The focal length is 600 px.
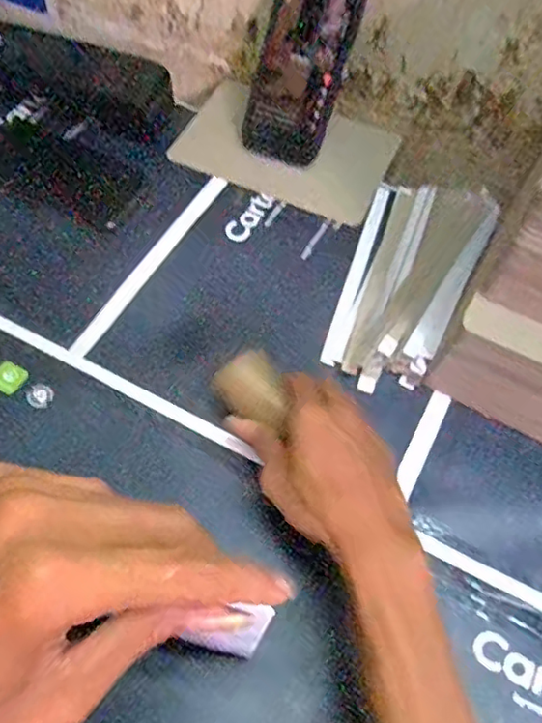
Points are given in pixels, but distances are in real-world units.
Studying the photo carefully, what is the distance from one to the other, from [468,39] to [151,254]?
35.1cm

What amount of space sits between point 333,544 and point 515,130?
1.507ft

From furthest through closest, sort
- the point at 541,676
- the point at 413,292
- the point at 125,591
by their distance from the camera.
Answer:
the point at 413,292 > the point at 541,676 > the point at 125,591

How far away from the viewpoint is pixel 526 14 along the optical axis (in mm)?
528

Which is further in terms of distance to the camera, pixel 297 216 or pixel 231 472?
pixel 297 216

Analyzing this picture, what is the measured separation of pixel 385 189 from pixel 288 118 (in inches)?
4.75

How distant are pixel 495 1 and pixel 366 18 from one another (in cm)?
11.2

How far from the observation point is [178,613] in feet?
0.67

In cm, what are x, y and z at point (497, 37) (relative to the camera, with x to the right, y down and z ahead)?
(20.2, -28.9, 55.1)

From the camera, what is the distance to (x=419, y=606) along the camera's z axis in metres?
0.33

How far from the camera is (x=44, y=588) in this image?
0.17 metres

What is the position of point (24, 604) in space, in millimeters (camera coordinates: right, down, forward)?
(-69, 68, 164)

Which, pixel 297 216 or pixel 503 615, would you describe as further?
pixel 297 216

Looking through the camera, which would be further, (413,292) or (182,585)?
(413,292)

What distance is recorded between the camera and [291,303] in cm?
53.5

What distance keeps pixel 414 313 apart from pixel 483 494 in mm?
154

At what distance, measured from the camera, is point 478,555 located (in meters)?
0.43

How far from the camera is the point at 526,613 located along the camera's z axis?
415 mm

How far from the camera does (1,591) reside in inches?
6.40

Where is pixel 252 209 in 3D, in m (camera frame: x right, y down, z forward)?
(-0.018, -0.148, 0.589)

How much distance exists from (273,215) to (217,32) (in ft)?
0.74

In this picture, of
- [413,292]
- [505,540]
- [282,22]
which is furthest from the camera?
[282,22]

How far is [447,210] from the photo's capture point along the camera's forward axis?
0.57 metres
